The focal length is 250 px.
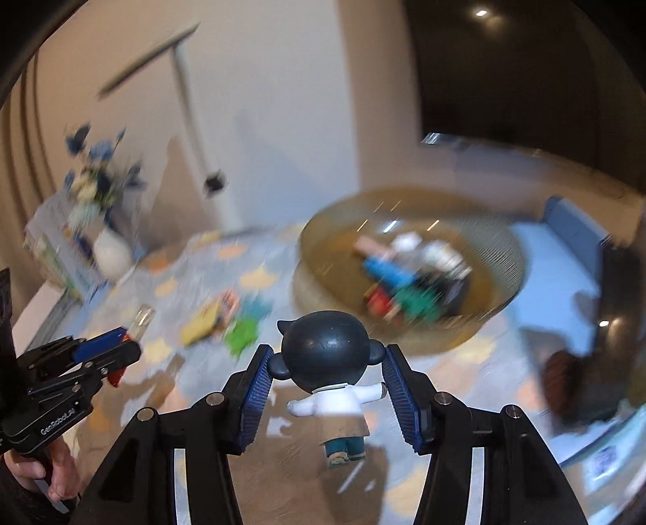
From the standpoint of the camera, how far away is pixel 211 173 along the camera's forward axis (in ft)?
1.177

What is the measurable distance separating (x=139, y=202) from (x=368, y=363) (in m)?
0.649

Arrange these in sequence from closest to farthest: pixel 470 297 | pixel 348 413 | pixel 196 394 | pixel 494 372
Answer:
1. pixel 348 413
2. pixel 494 372
3. pixel 196 394
4. pixel 470 297

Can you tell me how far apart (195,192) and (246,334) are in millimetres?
375

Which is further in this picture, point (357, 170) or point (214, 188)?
point (357, 170)

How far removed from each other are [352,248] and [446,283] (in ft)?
0.464

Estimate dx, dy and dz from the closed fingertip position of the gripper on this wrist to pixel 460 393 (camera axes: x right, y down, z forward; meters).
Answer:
(0.116, 0.058, 0.050)

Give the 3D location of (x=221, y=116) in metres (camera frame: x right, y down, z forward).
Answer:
(-0.194, -0.313, 0.353)

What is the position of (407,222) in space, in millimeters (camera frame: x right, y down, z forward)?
(127, -98, 367)

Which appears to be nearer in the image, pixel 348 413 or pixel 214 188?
pixel 348 413

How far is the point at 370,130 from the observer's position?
0.370 meters

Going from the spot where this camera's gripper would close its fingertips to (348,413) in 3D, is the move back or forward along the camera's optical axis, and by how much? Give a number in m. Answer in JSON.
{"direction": "back", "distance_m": 0.041}

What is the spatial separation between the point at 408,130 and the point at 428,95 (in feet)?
0.399

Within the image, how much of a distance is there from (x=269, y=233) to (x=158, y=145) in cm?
33.6

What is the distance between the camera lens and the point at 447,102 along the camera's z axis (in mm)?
243

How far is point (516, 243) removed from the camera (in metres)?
0.229

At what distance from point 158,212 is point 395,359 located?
0.620m

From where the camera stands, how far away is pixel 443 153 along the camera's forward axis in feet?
1.250

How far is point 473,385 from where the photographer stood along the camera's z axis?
0.595 feet

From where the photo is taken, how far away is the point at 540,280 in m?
0.268

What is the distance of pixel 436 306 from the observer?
0.763 feet

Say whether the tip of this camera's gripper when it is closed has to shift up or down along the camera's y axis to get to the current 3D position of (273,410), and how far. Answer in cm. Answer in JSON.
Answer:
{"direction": "down", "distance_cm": 7.6}

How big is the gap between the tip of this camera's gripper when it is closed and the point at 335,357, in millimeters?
33

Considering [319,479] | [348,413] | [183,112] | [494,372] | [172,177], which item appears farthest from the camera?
[172,177]

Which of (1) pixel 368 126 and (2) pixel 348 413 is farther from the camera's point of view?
(1) pixel 368 126

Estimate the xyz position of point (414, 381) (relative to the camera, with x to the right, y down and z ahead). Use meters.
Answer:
(0.033, 0.036, 0.084)

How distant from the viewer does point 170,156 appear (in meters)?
0.400
